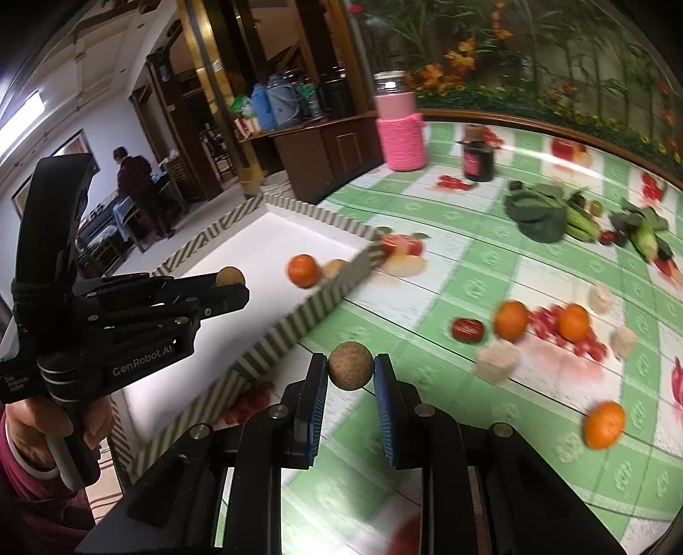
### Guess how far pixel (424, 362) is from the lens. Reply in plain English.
Depth: 18.7 cm.

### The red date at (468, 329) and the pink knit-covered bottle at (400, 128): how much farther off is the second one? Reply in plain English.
It's 18.8 cm deeper.

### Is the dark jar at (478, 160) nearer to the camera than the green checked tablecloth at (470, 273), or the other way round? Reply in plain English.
The green checked tablecloth, by the look of it.

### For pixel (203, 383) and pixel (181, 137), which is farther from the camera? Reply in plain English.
I'd go with pixel (181, 137).

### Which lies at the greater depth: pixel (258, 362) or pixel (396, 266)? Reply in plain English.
Looks like pixel (396, 266).

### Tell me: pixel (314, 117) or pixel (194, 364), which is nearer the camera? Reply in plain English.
Pixel (194, 364) sits closer.

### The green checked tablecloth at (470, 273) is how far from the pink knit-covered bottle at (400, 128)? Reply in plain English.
Somewhere around 29.1 cm.

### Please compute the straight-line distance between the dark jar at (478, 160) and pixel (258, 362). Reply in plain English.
It comes to 40.6 cm.

